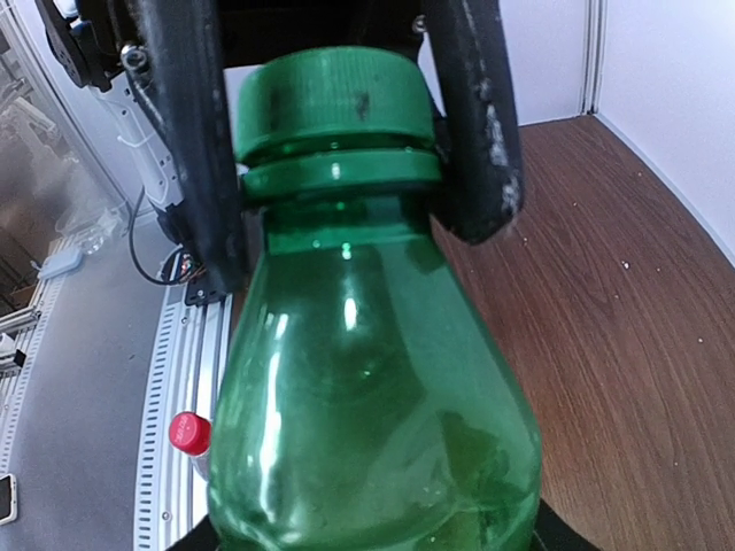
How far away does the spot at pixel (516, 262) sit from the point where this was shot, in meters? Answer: 0.470
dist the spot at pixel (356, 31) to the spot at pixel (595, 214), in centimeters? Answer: 51.8
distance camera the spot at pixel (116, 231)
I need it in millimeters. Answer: 702
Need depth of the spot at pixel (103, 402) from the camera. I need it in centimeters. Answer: 44.8
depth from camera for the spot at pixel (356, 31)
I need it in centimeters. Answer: 9.1
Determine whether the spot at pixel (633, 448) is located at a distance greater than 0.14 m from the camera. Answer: yes
